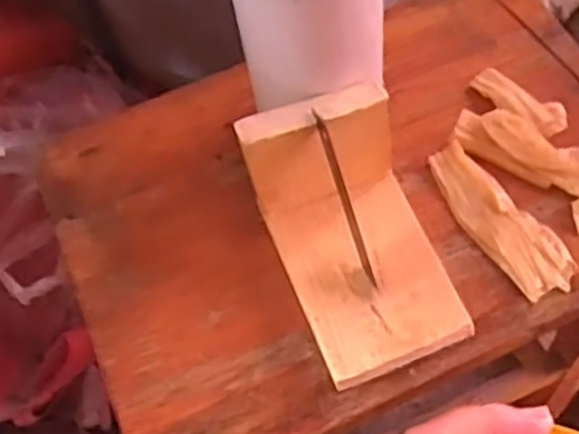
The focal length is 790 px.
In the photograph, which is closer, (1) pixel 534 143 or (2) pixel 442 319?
(2) pixel 442 319

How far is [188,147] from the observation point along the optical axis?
1.589ft

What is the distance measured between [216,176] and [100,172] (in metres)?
0.070

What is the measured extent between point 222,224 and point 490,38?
21.2 cm

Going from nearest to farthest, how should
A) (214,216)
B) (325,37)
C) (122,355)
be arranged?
(325,37)
(122,355)
(214,216)

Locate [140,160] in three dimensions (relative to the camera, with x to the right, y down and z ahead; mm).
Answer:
(-89, -34, 484)

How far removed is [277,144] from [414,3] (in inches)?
7.78

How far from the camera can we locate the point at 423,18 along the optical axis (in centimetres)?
52.0

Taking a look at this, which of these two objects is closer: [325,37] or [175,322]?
[325,37]

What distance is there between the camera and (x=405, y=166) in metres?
0.462

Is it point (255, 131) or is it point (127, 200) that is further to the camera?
point (127, 200)

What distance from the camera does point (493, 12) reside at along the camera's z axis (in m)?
0.516

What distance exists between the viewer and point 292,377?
1.318 ft

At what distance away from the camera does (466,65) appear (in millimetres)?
496

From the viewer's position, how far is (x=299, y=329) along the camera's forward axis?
41.9cm

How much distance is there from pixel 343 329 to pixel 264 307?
5.3 centimetres

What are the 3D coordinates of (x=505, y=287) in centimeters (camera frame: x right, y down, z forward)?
(11.6, 3.8, 41.5)

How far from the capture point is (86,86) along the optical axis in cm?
69.9

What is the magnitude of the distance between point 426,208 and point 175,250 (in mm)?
144

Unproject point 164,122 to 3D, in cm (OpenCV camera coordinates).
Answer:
(-7.7, -5.8, 49.5)

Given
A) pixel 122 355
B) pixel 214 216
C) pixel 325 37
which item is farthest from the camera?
pixel 214 216

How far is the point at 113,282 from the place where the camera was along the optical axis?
44.0cm

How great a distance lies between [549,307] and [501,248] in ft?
0.133
